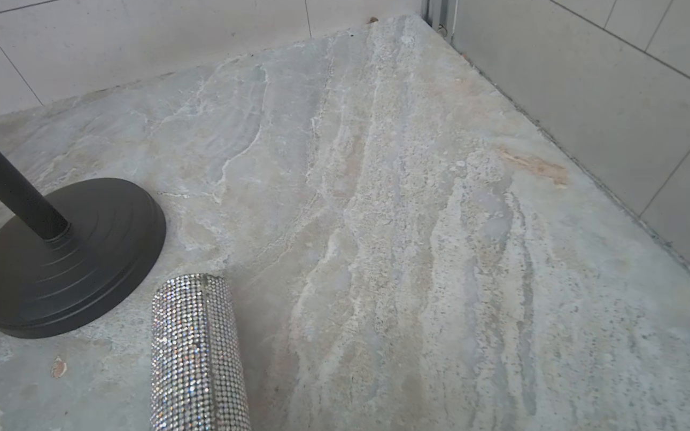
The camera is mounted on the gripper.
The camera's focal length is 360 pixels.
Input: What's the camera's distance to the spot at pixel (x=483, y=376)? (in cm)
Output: 16.7 centimetres
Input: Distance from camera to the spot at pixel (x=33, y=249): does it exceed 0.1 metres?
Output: yes
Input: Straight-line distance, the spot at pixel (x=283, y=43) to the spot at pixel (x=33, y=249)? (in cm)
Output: 32.2 centimetres
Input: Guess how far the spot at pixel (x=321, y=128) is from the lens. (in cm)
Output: 30.4 centimetres
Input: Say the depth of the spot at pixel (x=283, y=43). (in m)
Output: 0.438 metres
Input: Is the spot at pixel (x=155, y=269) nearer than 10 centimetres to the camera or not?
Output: no
